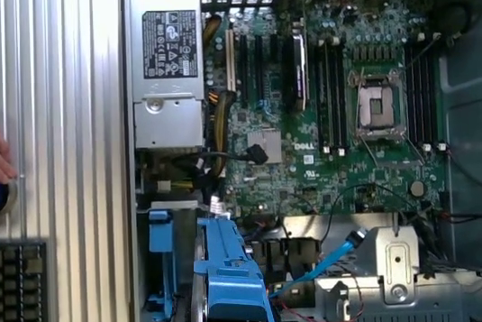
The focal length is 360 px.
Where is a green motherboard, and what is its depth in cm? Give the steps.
Location: (308, 174)
Edge pixels: (317, 1), (331, 207)
Size in pixels = √((331 - 317)² + (207 - 1)²) = 206 px
Real size ≈ 28.2 cm
Depth = focal length · real size / size in pixels = 360 · 28.2 / 206 = 49.3 cm
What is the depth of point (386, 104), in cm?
47.9
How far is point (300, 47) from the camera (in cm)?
41.0
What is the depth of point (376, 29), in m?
0.48
